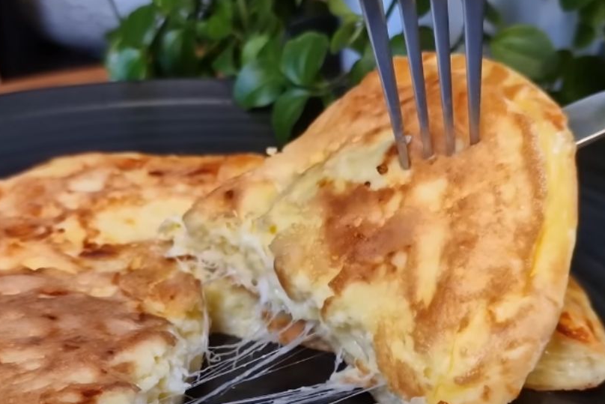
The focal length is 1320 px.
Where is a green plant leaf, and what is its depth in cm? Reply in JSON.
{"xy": [525, 51], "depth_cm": 36.7}
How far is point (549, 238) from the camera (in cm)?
30.1
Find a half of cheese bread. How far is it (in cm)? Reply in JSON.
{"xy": [414, 245], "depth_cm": 30.7}
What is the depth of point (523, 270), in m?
0.30
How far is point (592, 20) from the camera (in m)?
0.37
